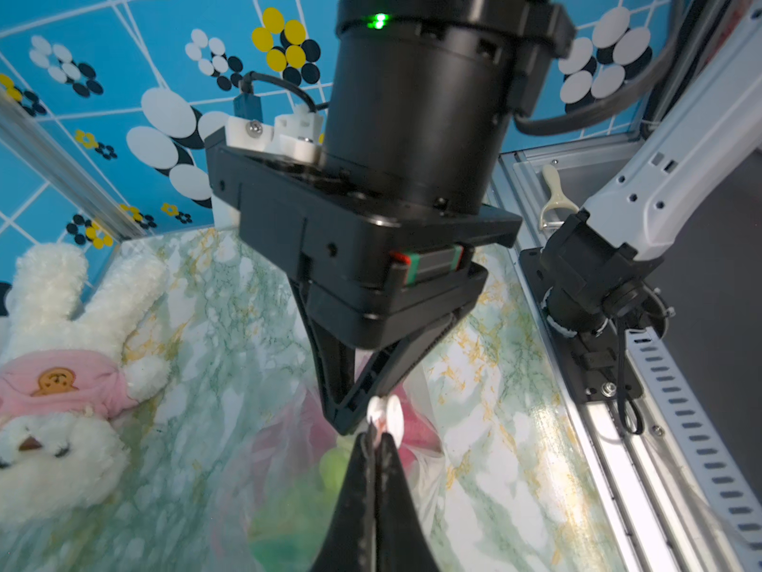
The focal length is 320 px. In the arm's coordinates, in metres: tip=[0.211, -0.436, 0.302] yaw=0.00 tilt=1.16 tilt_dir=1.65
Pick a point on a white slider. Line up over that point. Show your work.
White slider: pixel (387, 413)
Where the gripper would land: (420, 518)
Error right in the image ≈ 0.004 m
Error up in the image ≈ 0.015 m
Image right, in the arm's axes = (cos(yaw), sin(yaw)) = (cos(0.00), sin(0.00)) = (1.000, 0.000)
Image up, in the arm's axes = (-sin(yaw), cos(yaw)) = (0.000, 1.000)
Move = error right × image right + error up × image up = 0.004 × (1.000, 0.000) + 0.015 × (0.000, 1.000) = (0.004, 0.015) m
New position = tip + move = (0.211, -0.436) + (0.004, 0.015) = (0.215, -0.421) m
Distance to move = √(0.004² + 0.015²) = 0.016 m
Lined up before moving (within 0.02 m)? 0.016 < 0.02, so yes
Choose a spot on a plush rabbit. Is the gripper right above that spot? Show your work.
Plush rabbit: pixel (45, 396)
Where the gripper would land: (420, 518)
Error right in the image ≈ -0.392 m
Error up in the image ≈ 0.100 m
Image right, in the arm's axes = (cos(yaw), sin(yaw)) = (cos(0.00), sin(0.00)) = (1.000, 0.000)
Image up, in the arm's axes = (-sin(yaw), cos(yaw)) = (0.000, 1.000)
Move = error right × image right + error up × image up = -0.392 × (1.000, 0.000) + 0.100 × (0.000, 1.000) = (-0.392, 0.100) m
New position = tip + move = (0.211, -0.436) + (-0.392, 0.100) = (-0.181, -0.336) m
Distance to move = √((-0.392)² + 0.100²) = 0.405 m
Lined up (within 0.02 m)? 0.405 ≥ 0.02, so no
